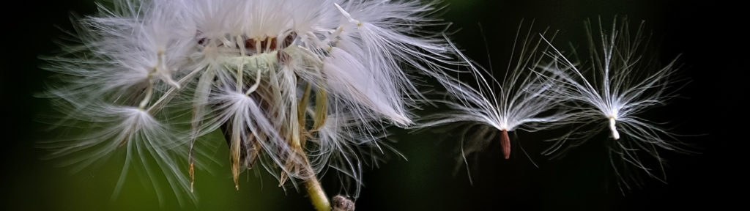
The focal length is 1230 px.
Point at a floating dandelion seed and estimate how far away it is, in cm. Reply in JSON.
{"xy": [617, 97], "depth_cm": 11.4}
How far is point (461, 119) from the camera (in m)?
0.115
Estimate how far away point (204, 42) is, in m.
0.108
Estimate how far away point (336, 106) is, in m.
0.111
